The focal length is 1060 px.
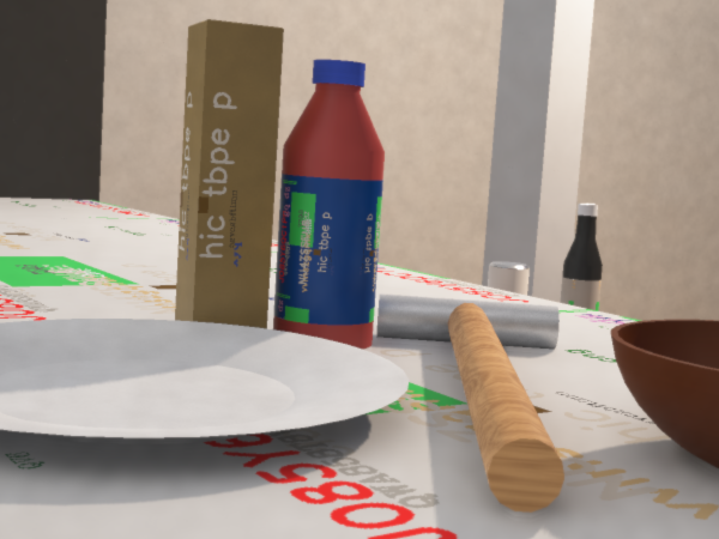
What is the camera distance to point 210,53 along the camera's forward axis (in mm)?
562

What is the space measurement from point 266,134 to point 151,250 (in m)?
0.51

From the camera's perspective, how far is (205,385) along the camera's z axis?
18.94 inches

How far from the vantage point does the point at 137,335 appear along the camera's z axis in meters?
0.55

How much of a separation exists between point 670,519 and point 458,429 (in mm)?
117

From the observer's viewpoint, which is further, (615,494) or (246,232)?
(246,232)

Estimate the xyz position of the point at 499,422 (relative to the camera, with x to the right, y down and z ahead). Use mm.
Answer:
(49, 53, 368)

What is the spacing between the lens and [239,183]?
1.894 feet

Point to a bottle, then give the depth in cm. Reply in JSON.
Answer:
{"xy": [330, 212], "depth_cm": 59.0}

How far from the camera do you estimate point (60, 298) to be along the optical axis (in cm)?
72.5

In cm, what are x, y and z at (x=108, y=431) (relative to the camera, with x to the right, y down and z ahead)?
(-8.5, 5.5, 36.2)

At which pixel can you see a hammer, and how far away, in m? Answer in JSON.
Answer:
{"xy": [491, 385], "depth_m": 0.423}

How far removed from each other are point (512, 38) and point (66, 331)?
1617 millimetres

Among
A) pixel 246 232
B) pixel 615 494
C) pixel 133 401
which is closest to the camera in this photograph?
pixel 615 494

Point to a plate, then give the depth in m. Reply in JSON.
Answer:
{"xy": [134, 379], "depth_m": 0.484}

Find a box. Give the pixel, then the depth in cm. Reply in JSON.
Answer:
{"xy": [228, 173], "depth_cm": 57.4}

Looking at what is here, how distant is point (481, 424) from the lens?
38.7 cm

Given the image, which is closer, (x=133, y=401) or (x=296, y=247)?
(x=133, y=401)

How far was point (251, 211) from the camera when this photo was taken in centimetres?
58.2

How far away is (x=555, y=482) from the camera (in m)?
0.34

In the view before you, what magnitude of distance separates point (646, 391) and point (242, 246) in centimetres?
25.9
